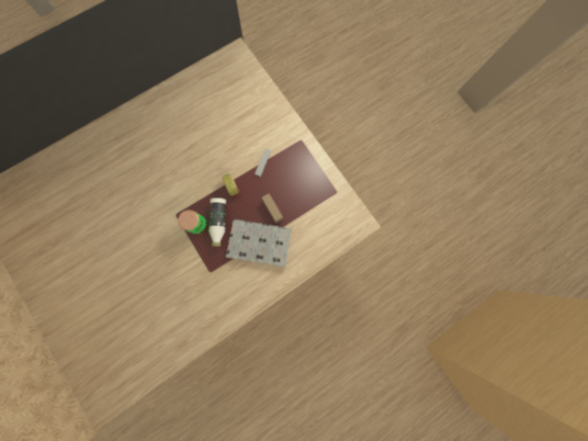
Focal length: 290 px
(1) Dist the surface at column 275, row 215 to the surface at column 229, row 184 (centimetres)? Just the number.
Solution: 21
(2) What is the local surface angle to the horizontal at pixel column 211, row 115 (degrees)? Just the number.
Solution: 0
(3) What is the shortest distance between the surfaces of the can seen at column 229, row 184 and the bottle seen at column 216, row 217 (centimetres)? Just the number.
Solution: 3
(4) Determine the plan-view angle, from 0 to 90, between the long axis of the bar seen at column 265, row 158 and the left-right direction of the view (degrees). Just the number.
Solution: 70
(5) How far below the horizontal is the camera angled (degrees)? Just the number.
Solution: 80
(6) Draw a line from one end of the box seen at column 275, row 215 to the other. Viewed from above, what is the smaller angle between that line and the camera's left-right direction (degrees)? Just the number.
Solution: 59
